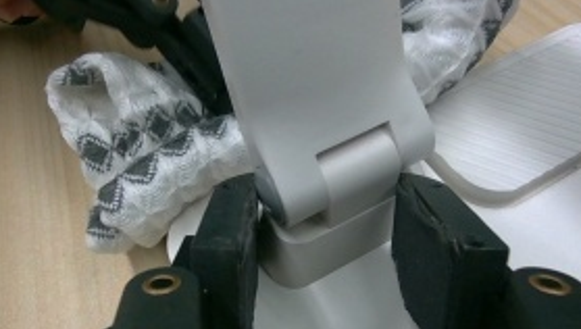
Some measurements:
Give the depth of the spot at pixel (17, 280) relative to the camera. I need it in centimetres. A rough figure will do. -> around 13 centimeters
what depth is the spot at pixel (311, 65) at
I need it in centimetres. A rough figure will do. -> around 8 centimeters
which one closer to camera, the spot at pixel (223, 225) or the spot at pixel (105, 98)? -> the spot at pixel (223, 225)
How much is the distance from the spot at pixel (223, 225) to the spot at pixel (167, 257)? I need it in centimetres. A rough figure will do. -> around 6 centimeters
